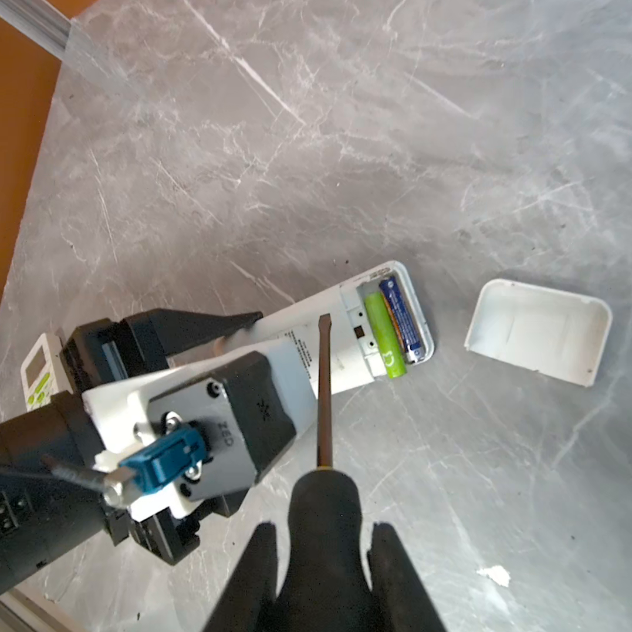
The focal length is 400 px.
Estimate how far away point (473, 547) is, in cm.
18.5
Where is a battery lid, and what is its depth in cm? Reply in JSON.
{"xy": [542, 330], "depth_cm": 18.5}
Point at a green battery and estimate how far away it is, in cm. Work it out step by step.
Position in the image: (374, 303)
Edges: (371, 294), (398, 376)
Span in the image = √((398 − 371)² + (376 − 294)²) = 86 px
Actual span ≈ 4.3 cm
Depth = focal length × actual span / span in the image = 400 × 4.3 / 86 = 20.0 cm
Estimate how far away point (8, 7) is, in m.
0.58
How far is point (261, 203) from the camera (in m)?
0.31
